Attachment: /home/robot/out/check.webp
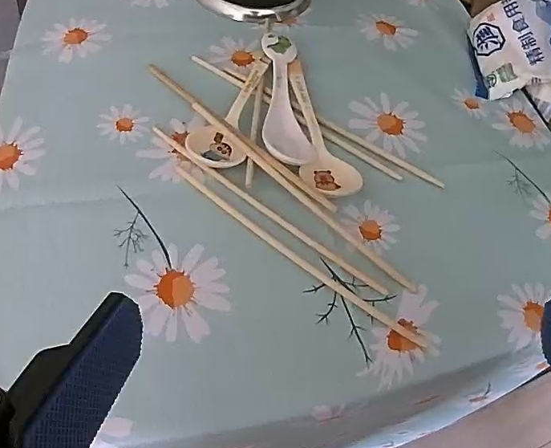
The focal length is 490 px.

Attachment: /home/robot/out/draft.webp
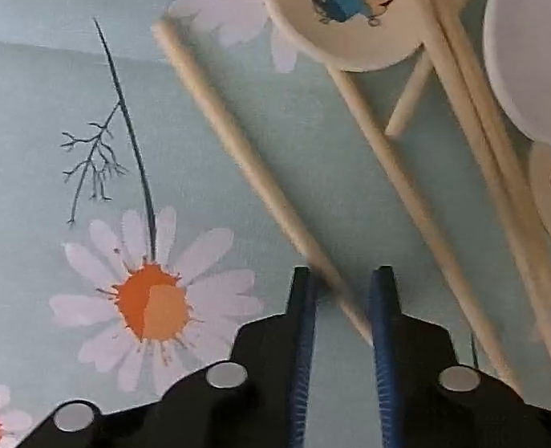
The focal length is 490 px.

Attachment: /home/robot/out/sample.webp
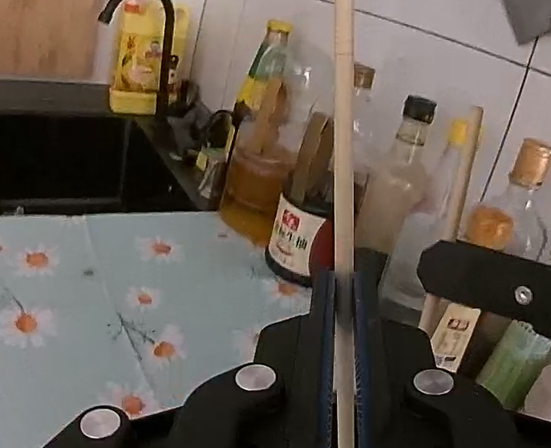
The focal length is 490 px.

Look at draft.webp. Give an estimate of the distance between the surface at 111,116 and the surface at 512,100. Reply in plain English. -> They're about 4.0 inches apart.
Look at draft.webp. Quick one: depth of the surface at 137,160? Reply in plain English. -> About 5.1 inches.
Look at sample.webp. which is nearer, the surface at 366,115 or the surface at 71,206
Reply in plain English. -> The surface at 366,115 is nearer the lens.
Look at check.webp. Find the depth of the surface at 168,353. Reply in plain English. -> 10.2 inches, roughly.
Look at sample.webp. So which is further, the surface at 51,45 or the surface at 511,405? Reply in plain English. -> The surface at 51,45, it's more distant.
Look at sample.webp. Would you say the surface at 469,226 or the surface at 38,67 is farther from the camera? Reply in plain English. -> the surface at 38,67
